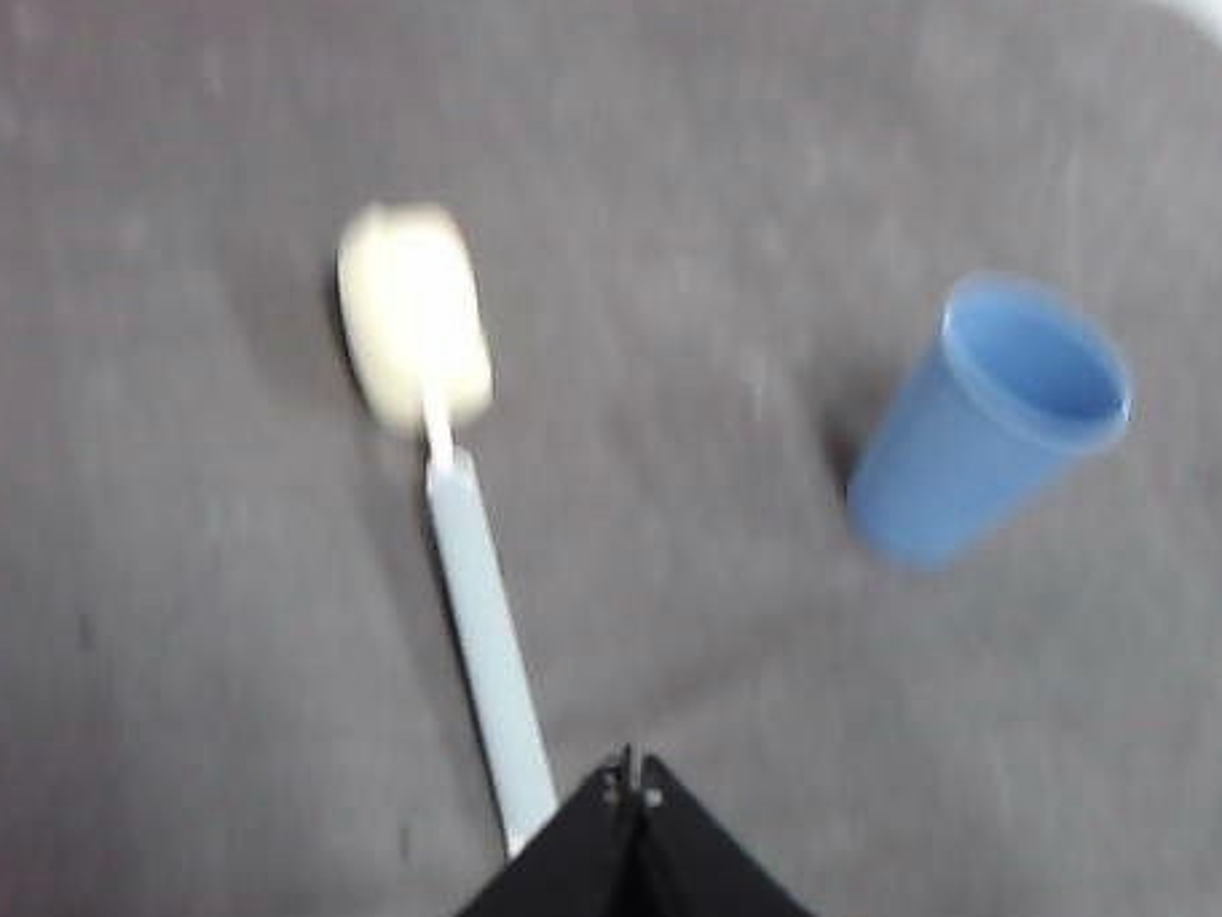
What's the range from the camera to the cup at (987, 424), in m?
0.458 meters
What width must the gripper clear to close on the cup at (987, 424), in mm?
72 millimeters
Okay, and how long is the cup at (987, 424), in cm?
12.1 centimeters
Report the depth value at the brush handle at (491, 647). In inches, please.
16.5 inches
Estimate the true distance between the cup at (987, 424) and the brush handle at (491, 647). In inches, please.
8.0 inches
